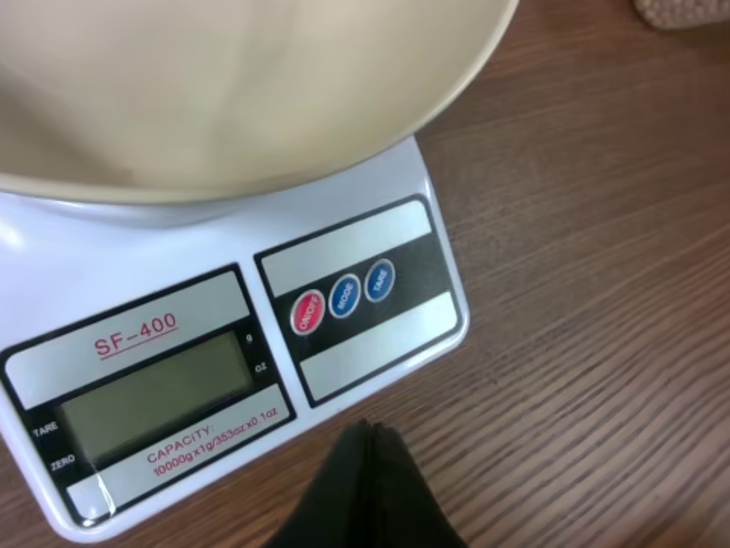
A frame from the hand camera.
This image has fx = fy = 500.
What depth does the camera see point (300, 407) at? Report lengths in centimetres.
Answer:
16.5cm
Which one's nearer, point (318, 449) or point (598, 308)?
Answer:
point (318, 449)
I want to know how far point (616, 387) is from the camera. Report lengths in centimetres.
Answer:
24.3cm
